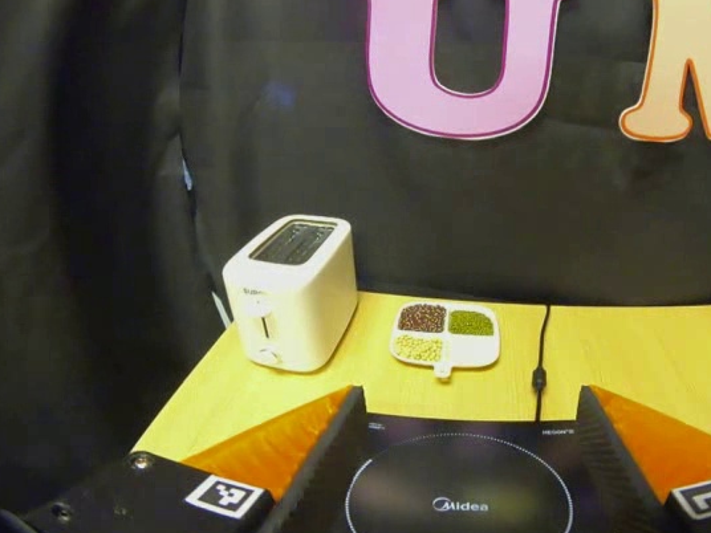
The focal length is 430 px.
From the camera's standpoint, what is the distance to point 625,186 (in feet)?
1.69

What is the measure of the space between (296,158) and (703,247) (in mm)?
698

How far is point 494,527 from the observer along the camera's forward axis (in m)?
0.29

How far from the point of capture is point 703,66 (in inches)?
14.33

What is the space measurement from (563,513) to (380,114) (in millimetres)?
609

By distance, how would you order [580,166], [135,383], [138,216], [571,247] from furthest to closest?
1. [135,383]
2. [138,216]
3. [571,247]
4. [580,166]

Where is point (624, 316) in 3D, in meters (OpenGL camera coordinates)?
(0.437, -0.110, -0.602)

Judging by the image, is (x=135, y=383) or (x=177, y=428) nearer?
(x=177, y=428)

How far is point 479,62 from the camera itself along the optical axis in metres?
0.50

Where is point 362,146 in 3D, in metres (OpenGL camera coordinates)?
(0.006, 0.205, -0.623)

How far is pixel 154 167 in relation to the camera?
28.85 inches

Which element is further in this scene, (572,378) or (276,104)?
(276,104)

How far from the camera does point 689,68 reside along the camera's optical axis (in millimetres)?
378

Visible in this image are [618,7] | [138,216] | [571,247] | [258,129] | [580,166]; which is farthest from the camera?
[138,216]

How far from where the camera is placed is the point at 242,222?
0.77 m

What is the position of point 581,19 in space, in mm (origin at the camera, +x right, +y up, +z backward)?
(278, 369, -407)

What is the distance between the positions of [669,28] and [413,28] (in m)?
0.36

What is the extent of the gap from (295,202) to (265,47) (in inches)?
11.69

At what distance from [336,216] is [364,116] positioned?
195 millimetres

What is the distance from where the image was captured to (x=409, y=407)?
19.58 inches

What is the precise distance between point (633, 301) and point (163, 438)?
2.463 ft

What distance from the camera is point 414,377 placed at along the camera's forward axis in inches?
21.50

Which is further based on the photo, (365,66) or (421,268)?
(421,268)
